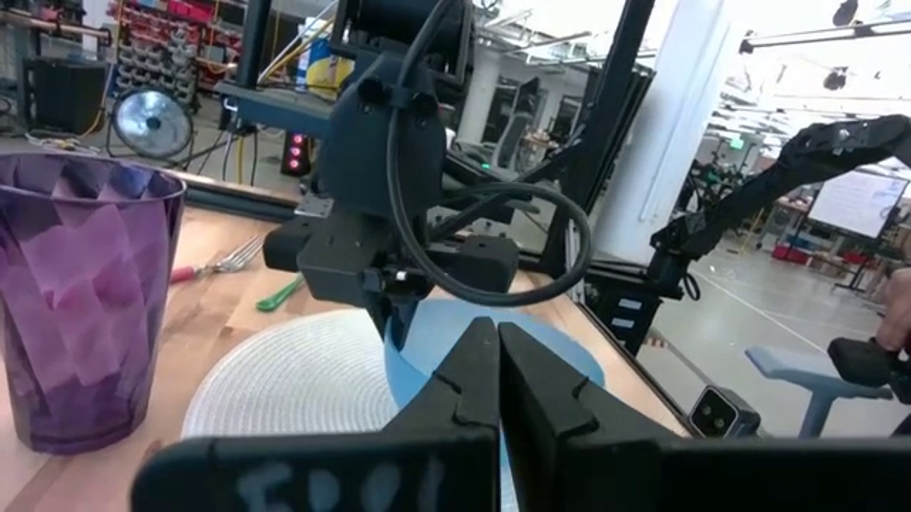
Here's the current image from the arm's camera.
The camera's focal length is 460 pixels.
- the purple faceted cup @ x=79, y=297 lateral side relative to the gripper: left
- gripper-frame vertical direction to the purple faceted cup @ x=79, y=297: down
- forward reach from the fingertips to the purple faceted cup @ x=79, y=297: 0.089m
